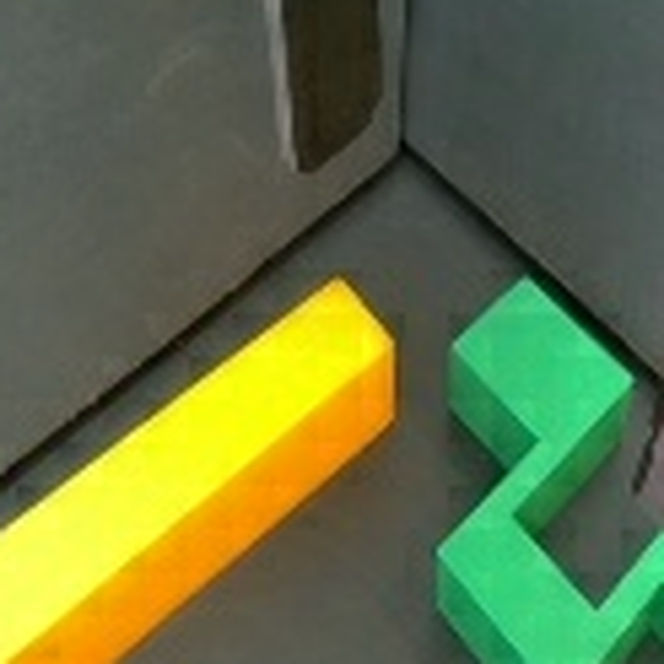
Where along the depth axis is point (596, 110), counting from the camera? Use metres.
About 0.377 metres
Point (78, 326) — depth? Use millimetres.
About 374 millimetres
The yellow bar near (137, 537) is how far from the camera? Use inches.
About 11.8 inches
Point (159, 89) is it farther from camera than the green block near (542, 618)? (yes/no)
Yes
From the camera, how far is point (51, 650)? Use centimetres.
About 29.1 centimetres
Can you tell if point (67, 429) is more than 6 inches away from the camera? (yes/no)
Yes
